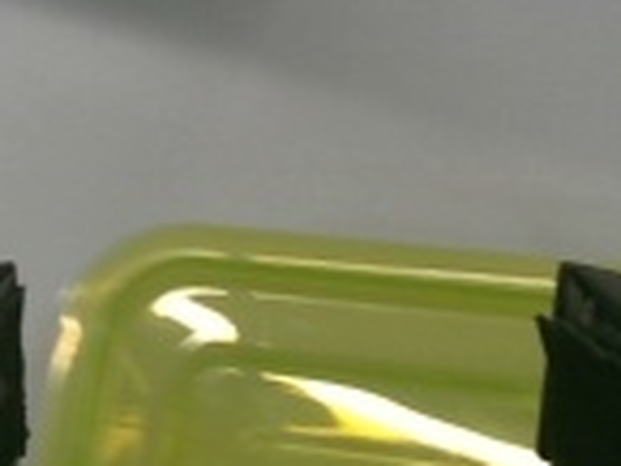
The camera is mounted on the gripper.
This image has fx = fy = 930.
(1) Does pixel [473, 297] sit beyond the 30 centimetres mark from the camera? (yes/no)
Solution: No
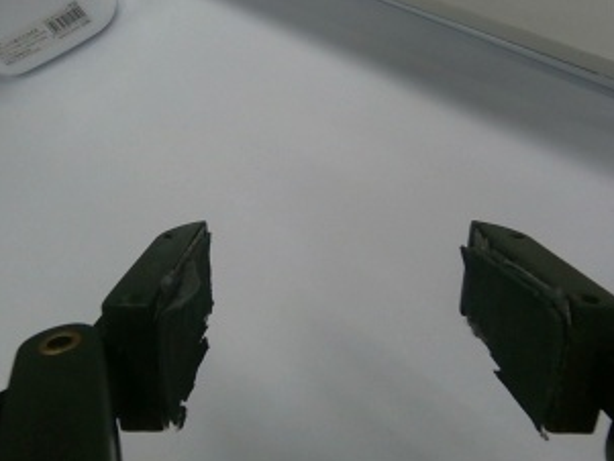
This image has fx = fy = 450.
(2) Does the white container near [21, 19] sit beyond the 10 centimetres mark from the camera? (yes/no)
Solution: Yes
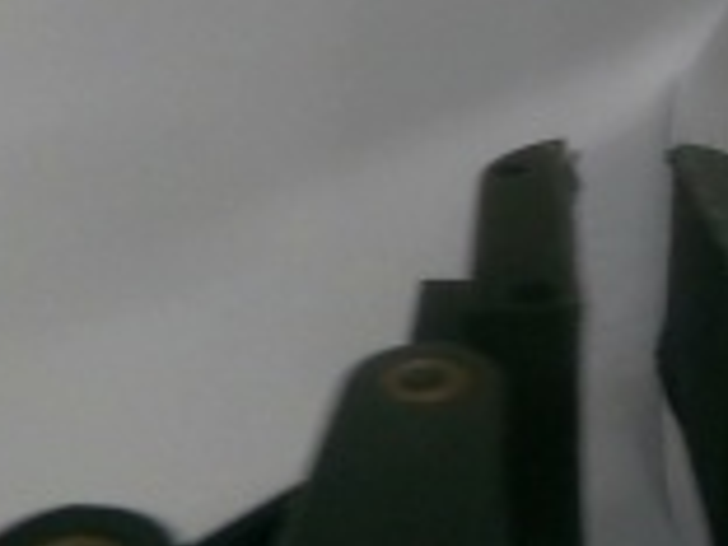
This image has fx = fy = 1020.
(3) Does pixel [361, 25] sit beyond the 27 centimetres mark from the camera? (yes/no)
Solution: No
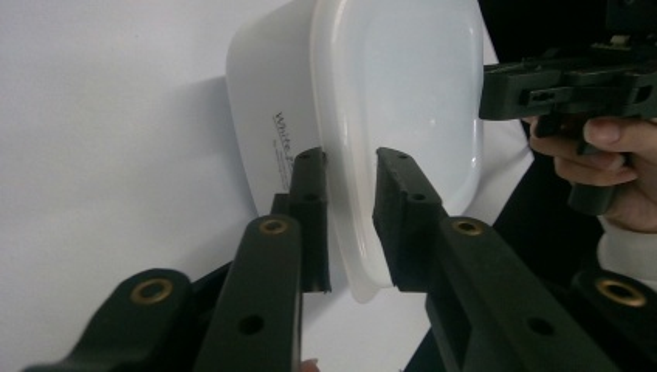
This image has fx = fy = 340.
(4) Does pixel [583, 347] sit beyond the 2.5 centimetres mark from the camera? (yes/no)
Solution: Yes
